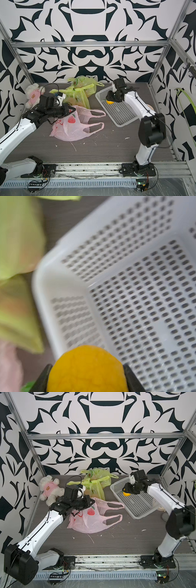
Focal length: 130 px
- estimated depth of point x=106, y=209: 6 inches
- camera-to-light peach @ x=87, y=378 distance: 3 inches
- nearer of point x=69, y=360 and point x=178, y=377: point x=69, y=360
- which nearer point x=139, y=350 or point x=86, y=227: point x=86, y=227
